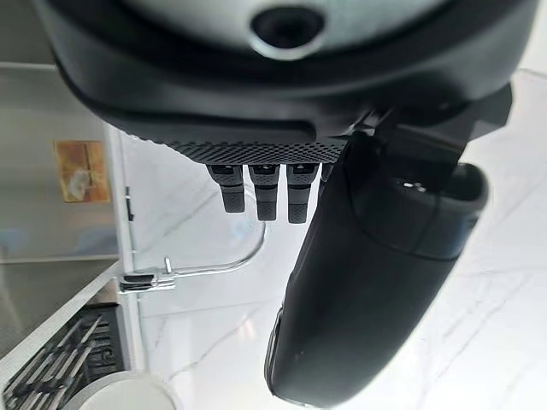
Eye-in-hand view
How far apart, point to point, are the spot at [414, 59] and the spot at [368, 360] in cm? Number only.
8.1
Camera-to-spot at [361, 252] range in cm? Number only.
6.6
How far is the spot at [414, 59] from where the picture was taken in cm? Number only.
4.8
